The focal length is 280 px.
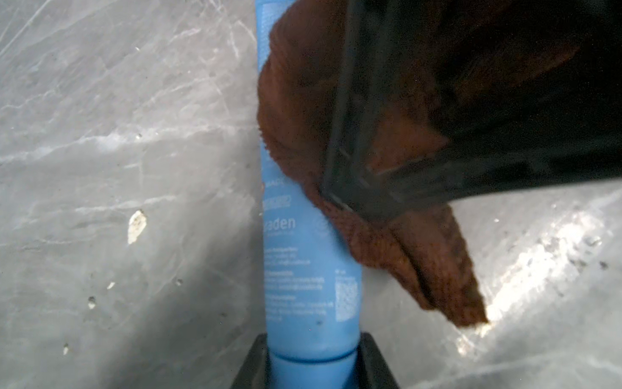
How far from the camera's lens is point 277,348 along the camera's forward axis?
90 millimetres

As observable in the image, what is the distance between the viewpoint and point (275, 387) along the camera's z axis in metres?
0.088

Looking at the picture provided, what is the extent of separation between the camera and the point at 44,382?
12.9 cm

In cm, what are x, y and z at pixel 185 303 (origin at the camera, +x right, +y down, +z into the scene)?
(-5.1, 4.1, 11.8)

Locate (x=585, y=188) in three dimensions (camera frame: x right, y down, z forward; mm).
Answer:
(91, -2, 90)

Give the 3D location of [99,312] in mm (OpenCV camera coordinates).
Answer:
(-91, 47, 127)

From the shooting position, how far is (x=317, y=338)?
0.283 feet

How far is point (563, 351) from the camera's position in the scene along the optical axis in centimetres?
8.7

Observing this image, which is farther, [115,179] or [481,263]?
[115,179]

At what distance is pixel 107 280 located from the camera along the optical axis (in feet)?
0.421

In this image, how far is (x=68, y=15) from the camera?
6.07 inches

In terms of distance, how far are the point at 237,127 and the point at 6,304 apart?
135 millimetres

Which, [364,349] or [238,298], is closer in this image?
[364,349]

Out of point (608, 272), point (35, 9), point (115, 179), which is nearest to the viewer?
point (608, 272)

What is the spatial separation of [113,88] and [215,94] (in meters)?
0.056

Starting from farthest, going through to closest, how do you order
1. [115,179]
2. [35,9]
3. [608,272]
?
[35,9]
[115,179]
[608,272]

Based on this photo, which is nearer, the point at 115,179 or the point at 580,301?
the point at 580,301

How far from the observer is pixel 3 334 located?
137 millimetres

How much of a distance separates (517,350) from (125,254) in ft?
0.502

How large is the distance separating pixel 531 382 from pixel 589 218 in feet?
0.173

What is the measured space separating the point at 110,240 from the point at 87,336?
0.126 ft

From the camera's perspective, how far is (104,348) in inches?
4.89

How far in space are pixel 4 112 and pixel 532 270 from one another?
253 mm
